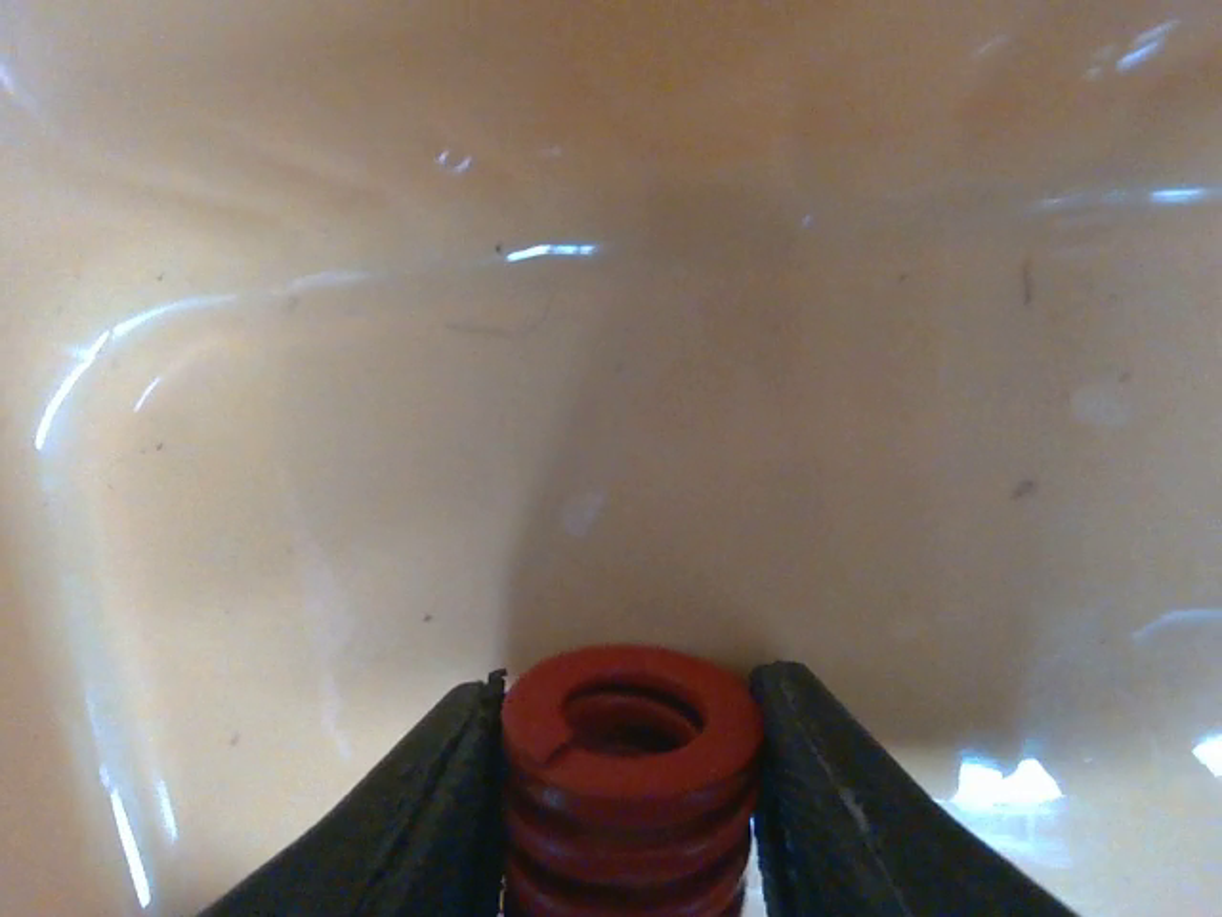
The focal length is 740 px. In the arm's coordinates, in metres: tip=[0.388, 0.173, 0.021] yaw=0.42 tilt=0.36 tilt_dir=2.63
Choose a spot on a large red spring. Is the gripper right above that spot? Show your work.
Large red spring: at (631, 767)
Where the gripper would land: (612, 711)
Offset right in the picture ≈ 0.006 m
Offset up in the picture ≈ 0.003 m
Picture right, in the arm's axes = (cos(yaw), sin(yaw)) = (cos(0.42), sin(0.42)) = (0.913, 0.408)
Picture up, in the arm's axes = (-sin(yaw), cos(yaw)) = (-0.408, 0.913)
Move = offset right × picture right + offset up × picture up = 0.006 × (0.913, 0.408) + 0.003 × (-0.408, 0.913) = (0.004, 0.005) m
Goal = tip + move = (0.388, 0.173) + (0.004, 0.005) = (0.392, 0.178) m
Distance to move = √(0.004² + 0.005²) = 0.006 m
Lined up (within 0.02 m)? 0.006 < 0.02, so yes
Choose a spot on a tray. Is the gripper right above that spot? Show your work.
Tray: at (575, 287)
Where the gripper would land: (612, 711)
Offset right in the picture ≈ -0.005 m
Offset up in the picture ≈ 0.054 m
Picture right, in the arm's axes = (cos(yaw), sin(yaw)) = (cos(0.42), sin(0.42)) = (0.913, 0.408)
Picture up, in the arm's axes = (-sin(yaw), cos(yaw)) = (-0.408, 0.913)
Move = offset right × picture right + offset up × picture up = -0.005 × (0.913, 0.408) + 0.054 × (-0.408, 0.913) = (-0.027, 0.047) m
Goal = tip + move = (0.388, 0.173) + (-0.027, 0.047) = (0.361, 0.220) m
Distance to move = √((-0.027)² + 0.047²) = 0.054 m
Lined up (within 0.02 m)? 0.054 ≥ 0.02, so no
